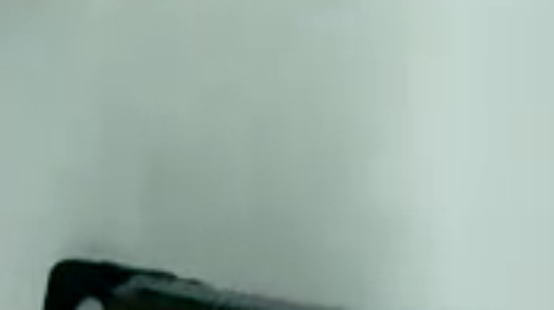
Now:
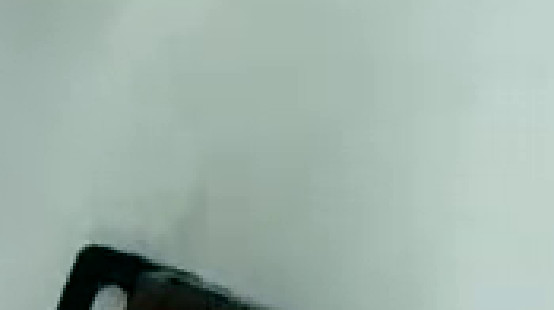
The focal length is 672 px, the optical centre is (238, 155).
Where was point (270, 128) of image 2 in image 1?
[225, 111]
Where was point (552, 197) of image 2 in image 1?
[524, 139]
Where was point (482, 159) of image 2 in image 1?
[447, 111]
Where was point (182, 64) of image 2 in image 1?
[126, 60]
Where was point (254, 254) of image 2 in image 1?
[229, 243]
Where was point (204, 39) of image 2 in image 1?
[144, 30]
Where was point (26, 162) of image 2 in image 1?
out of view
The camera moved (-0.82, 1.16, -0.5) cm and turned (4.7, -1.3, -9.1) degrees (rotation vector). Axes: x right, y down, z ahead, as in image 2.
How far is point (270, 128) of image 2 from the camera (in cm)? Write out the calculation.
Match in image 1: (225, 111)
Lens distortion: small
Without the rotation = (225, 111) rotated by (-4.7, 1.3, 9.1) degrees = (243, 166)
Parallax in y = 166 - 128 = 38 px
Pixels from centre = 166 - 155 = 11 px
Depth = (focal length × move down - pixels from centre × move ahead) / parallax = (672 × 1.16 - 11 × (-0.5)) / 38 = (779.52 - (-5.5)) / 38 = 785.02 / 38 = 20.7 cm
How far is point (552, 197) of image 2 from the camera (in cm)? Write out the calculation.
Match in image 1: (524, 139)
Lens distortion: too large to triangulate
Depth by eye ≈ 19.2 cm
